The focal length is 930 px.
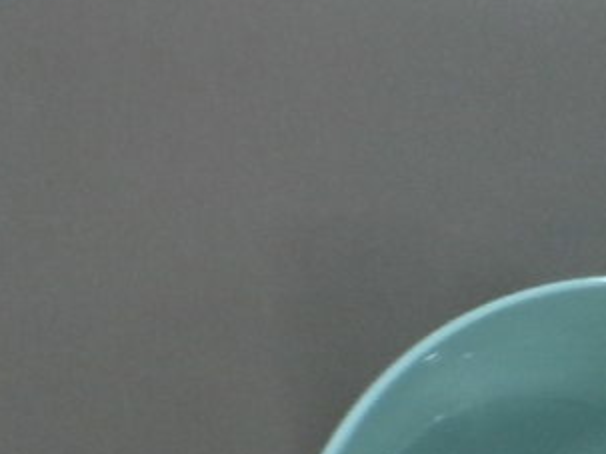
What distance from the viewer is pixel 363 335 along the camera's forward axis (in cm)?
20.4

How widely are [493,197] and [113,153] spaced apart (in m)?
0.086

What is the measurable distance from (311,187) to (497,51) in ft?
0.185

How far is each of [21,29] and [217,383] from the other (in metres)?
0.093

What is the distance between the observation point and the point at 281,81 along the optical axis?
0.705ft

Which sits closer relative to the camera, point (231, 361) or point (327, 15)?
point (231, 361)

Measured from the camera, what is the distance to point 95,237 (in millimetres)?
201

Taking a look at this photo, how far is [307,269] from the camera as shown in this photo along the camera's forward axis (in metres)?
0.205

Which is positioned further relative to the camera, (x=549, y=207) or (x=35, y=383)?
(x=549, y=207)

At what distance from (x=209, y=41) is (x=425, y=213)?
0.063m

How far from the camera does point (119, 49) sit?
212 mm

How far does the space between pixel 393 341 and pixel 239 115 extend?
2.39 inches

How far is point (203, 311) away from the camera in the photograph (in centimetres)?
20.0

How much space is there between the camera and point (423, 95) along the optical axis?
0.219 metres

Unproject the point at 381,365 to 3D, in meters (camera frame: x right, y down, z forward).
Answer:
(0.016, 0.029, 0.203)

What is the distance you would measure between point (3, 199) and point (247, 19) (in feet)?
0.231

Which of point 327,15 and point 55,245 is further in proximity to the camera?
point 327,15

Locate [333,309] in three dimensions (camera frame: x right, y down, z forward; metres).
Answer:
(0.006, 0.018, 0.204)

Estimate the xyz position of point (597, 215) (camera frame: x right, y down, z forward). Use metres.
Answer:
(0.065, -0.003, 0.217)

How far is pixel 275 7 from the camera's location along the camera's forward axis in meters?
0.219

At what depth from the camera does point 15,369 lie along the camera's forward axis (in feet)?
0.631
